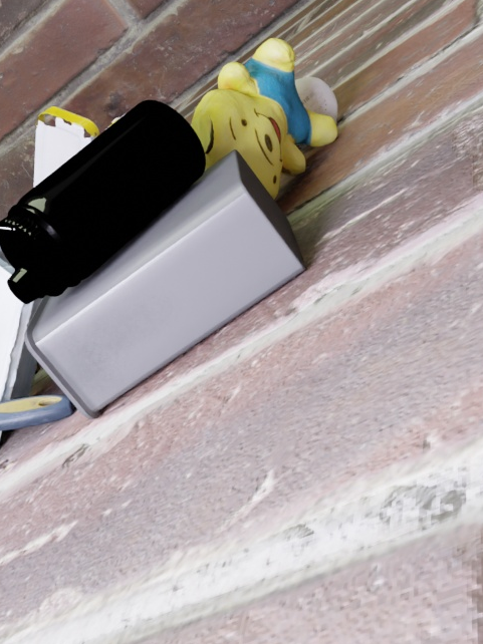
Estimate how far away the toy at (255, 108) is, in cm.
96.5
